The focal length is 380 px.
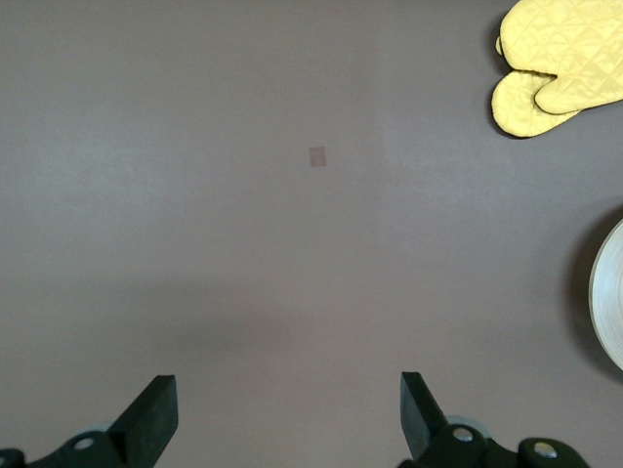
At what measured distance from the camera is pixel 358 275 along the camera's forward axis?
1.905 ft

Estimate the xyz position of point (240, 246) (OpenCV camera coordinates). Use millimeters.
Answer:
(-110, 20, 588)

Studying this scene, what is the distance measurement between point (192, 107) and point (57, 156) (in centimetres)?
23.1

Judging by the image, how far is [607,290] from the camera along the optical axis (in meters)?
0.544

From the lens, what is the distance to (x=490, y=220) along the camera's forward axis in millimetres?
570

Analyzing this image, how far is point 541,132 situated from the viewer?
54.8cm

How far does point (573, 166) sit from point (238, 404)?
63.3cm

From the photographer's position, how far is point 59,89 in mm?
592

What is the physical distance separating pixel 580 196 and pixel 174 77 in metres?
0.644

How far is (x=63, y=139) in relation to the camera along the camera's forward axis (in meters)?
0.595

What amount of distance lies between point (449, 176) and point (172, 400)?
52.2 cm

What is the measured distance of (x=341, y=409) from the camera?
1.938 feet

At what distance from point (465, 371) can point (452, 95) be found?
0.423 m

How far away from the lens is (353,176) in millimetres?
577

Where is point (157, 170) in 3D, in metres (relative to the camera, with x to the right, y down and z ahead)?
(-0.240, -0.099, 0.590)

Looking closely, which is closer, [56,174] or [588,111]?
[588,111]

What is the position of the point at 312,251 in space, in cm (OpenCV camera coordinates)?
(0.2, 2.7, 58.3)

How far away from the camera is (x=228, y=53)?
1.897 feet

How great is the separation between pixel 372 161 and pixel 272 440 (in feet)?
1.528
